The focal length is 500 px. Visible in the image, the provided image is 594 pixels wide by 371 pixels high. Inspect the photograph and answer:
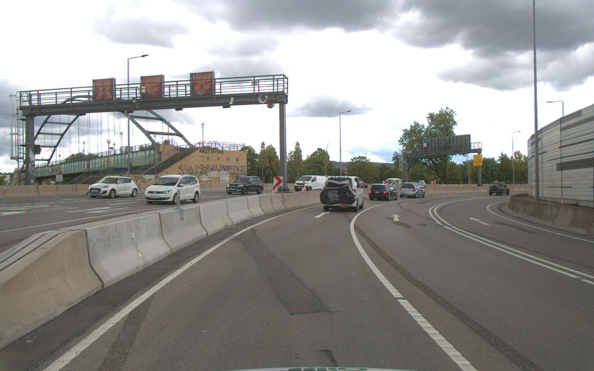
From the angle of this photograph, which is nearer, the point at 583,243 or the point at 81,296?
the point at 81,296

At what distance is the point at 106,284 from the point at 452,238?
10889 millimetres

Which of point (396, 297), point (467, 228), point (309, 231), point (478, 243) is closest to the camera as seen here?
point (396, 297)

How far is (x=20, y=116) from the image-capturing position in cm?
3408

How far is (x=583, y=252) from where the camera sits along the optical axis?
1244 centimetres

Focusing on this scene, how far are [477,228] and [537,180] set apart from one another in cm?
1142

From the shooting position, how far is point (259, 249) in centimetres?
1157

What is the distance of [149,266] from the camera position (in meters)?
8.98

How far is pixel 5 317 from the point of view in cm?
475

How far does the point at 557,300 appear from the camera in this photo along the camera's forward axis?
22.9 ft

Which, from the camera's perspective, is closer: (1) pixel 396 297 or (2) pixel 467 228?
(1) pixel 396 297

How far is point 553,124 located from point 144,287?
2638 cm

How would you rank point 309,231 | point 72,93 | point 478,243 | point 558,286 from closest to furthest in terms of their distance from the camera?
point 558,286 → point 478,243 → point 309,231 → point 72,93

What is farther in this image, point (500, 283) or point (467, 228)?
point (467, 228)

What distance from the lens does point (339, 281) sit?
7970 millimetres

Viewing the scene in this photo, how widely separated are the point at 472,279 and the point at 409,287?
1.45 m

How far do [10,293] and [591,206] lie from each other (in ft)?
76.5

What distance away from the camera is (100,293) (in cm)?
688

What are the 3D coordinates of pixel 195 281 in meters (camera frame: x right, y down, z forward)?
(-1.68, 1.48, 7.87)

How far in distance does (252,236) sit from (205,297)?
24.4ft

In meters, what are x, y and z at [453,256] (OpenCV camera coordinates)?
(3.42, 1.59, 11.27)

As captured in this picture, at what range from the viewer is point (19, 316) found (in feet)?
16.3

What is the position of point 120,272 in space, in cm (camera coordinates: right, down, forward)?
(-281, 133, 773)
